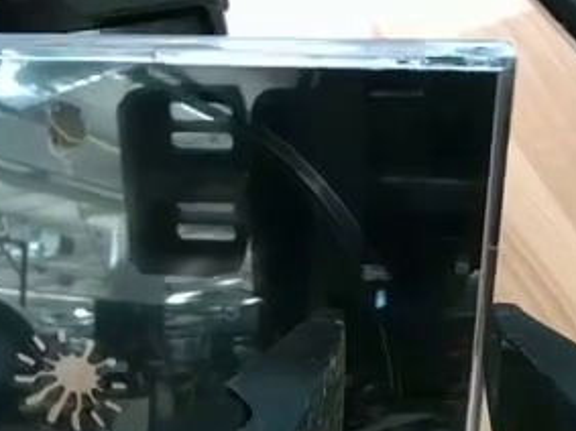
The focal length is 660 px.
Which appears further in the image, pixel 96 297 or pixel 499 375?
pixel 96 297

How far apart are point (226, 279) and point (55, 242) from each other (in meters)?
0.032

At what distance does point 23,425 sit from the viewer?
132 millimetres

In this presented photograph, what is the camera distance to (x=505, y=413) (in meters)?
0.090

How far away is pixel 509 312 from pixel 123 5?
112 millimetres

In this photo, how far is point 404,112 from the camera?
105 mm

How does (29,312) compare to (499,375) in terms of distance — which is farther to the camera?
(29,312)

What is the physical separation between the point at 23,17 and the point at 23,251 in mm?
59

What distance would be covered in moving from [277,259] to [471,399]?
44 millimetres

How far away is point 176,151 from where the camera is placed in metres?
0.116

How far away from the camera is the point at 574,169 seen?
0.233 m

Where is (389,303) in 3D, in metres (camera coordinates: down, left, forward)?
(0.016, -0.018, 0.116)

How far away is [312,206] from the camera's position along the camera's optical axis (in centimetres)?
11.3

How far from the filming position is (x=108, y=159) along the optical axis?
0.387 feet

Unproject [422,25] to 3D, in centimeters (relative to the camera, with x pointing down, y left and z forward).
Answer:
(-8.9, -6.3, 30.7)

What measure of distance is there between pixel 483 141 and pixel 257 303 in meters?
0.050

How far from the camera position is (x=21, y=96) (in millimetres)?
116

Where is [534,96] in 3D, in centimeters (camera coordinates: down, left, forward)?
(-4.8, -10.0, 26.2)

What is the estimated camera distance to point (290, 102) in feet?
0.358

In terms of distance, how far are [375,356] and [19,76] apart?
79mm
